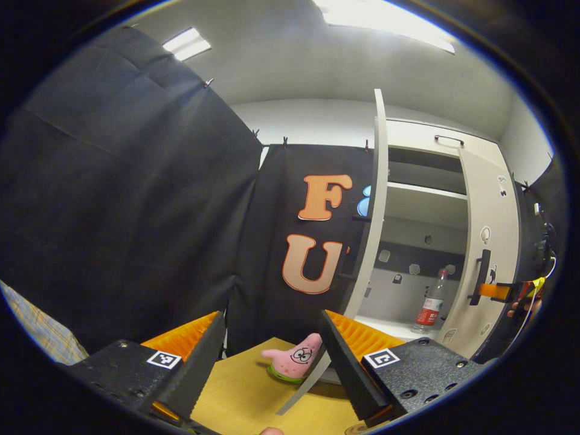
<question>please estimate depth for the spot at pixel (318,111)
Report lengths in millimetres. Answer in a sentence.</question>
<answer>Measured from the camera, the spot at pixel (318,111) is 1653 millimetres away.</answer>
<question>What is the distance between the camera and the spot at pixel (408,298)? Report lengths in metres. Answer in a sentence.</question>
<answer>The camera is separated from the spot at pixel (408,298) by 0.569 metres.</answer>
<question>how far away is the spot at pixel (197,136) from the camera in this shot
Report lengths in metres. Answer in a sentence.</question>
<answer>Relative to the camera, the spot at pixel (197,136) sits at a depth of 0.669 metres.</answer>
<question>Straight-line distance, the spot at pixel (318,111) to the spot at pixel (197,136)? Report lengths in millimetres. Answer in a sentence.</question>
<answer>Going straight from the spot at pixel (318,111) to the spot at pixel (197,136) covers 1446 millimetres.</answer>
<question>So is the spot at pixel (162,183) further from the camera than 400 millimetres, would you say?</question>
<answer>Yes.</answer>
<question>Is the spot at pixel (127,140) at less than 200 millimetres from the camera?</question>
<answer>No.</answer>
